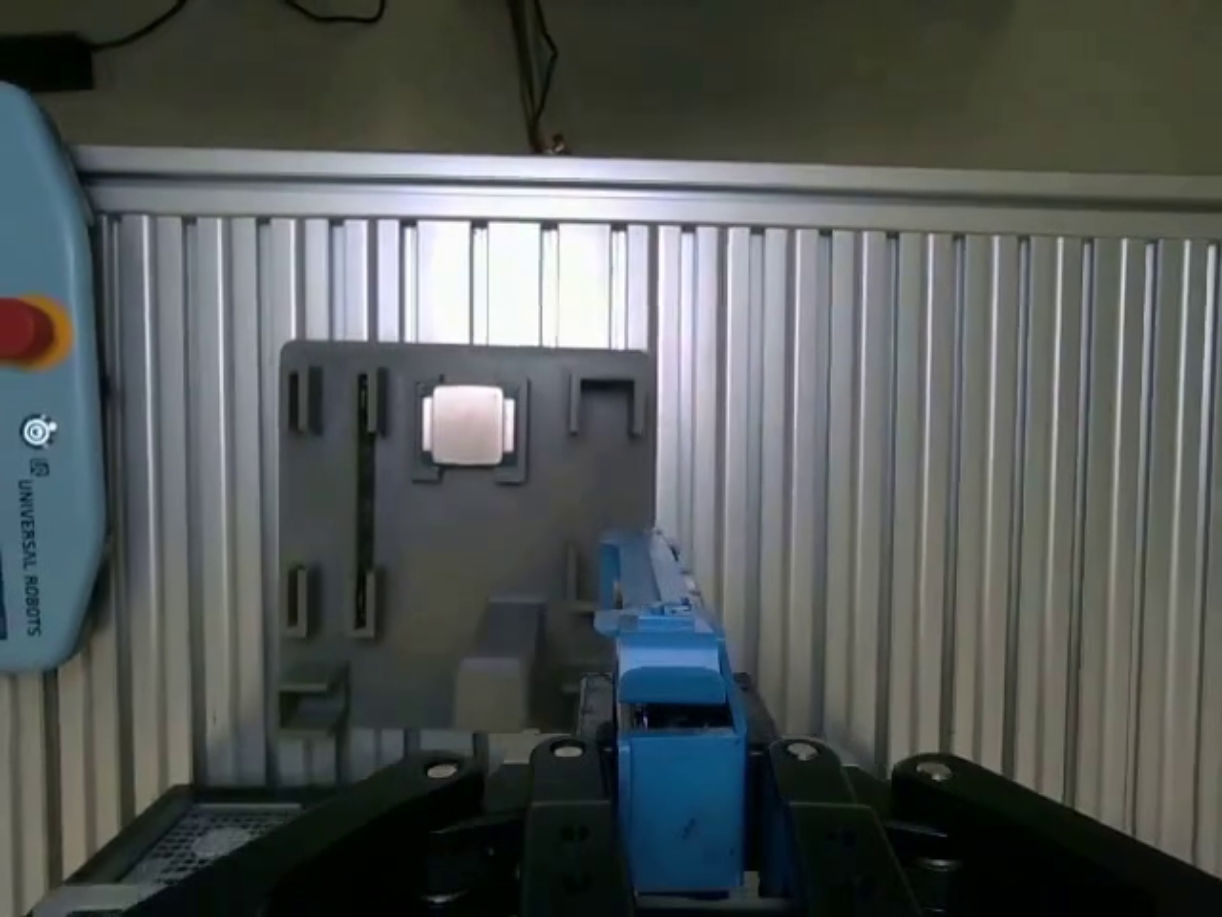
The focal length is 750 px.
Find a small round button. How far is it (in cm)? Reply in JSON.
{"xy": [27, 329], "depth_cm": 35.4}
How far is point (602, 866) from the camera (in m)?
0.077
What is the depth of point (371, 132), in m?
1.199
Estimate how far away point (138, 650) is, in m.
0.416
